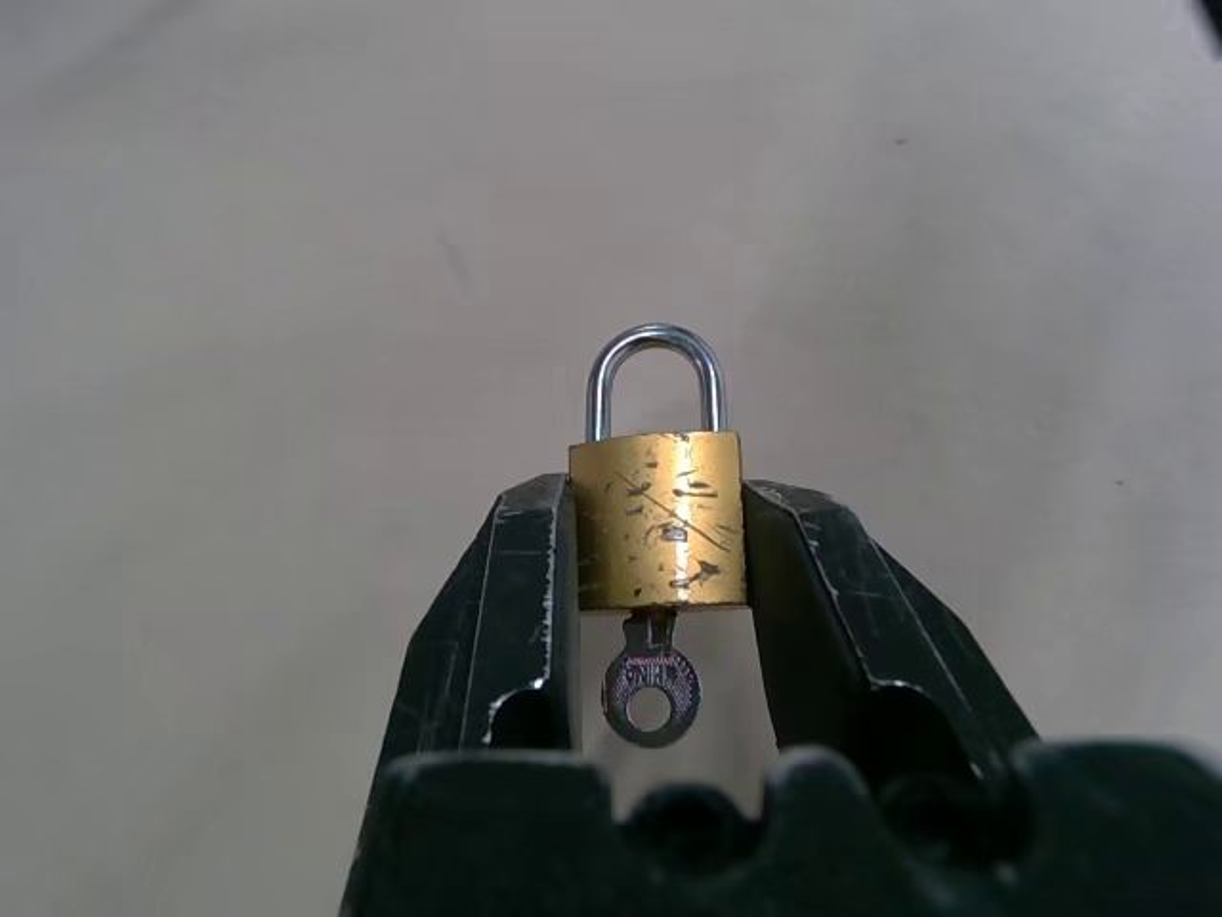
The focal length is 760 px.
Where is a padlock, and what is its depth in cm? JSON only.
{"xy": [659, 495], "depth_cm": 9.2}
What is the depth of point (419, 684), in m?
0.063
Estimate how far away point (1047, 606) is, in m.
0.129
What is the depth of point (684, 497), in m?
0.092
